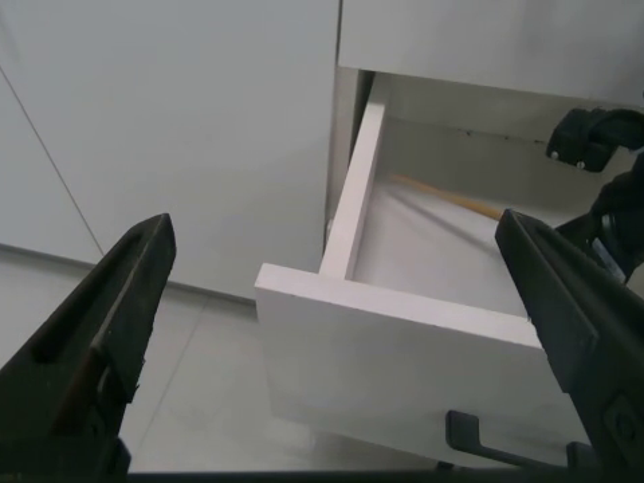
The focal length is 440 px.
For the point at 4,48 versus the point at 442,333, closer to the camera is the point at 442,333.
From the camera's viewpoint, the closer of the point at 275,209 and the point at 211,373 is the point at 275,209.
The point at 467,281 and the point at 275,209 are 23.5 cm apart.
distance from the point at 211,373 to the point at 4,48 is roughly 52.0 cm
Comparing the point at 344,22 and the point at 467,281, the smaller distance from the camera belongs to the point at 344,22.
